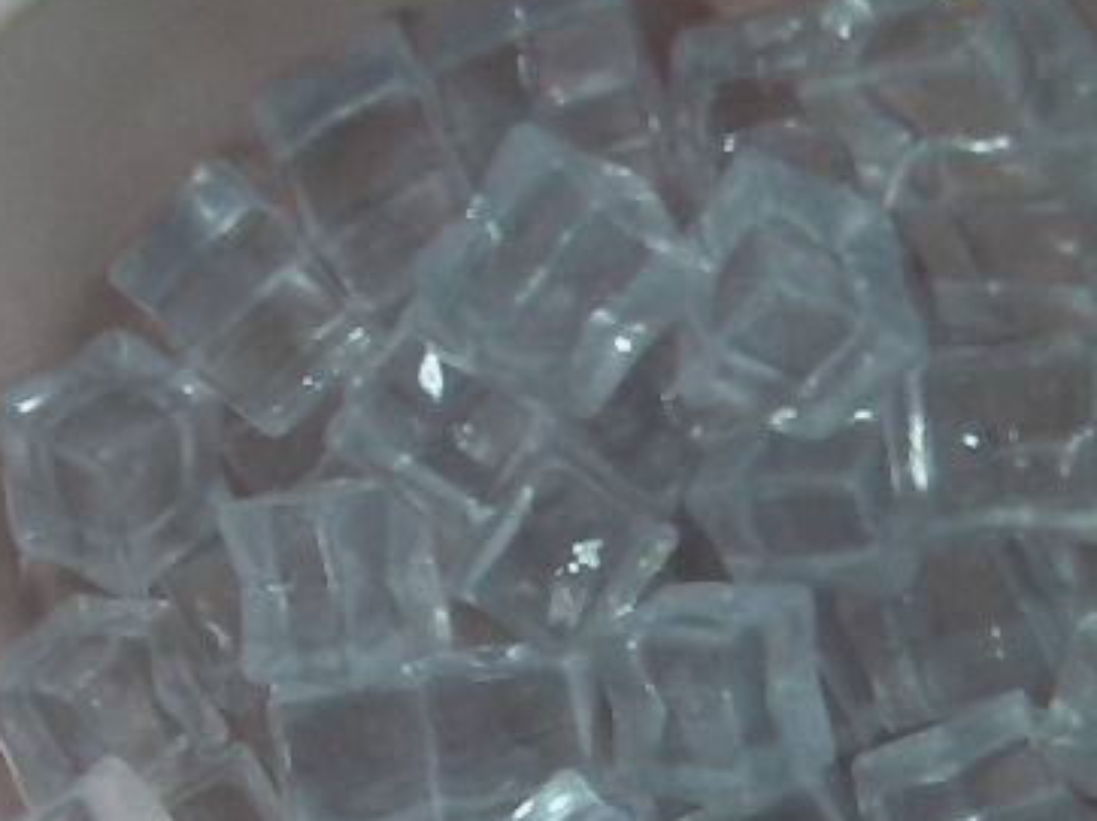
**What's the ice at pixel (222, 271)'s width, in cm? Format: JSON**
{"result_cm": 2.0}

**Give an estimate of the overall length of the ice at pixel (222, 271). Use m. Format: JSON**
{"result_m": 0.029}

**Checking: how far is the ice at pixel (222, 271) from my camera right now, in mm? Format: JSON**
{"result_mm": 172}

